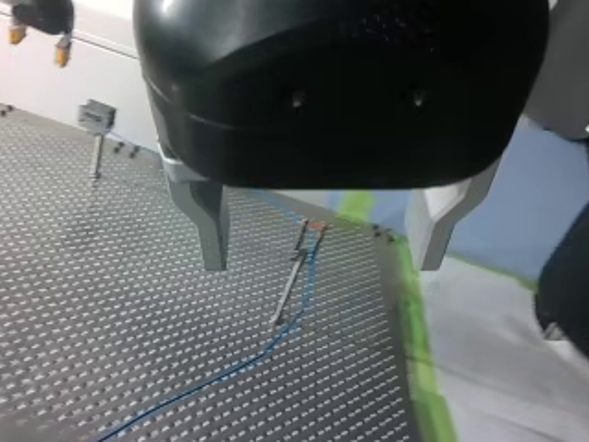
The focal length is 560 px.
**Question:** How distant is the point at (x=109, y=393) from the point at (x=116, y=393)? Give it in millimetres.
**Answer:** 8mm

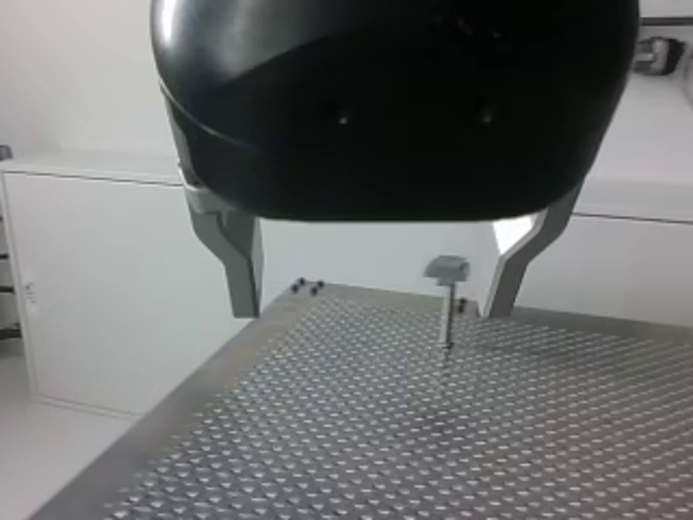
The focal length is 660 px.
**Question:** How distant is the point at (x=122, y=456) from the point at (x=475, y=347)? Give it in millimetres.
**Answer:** 422mm

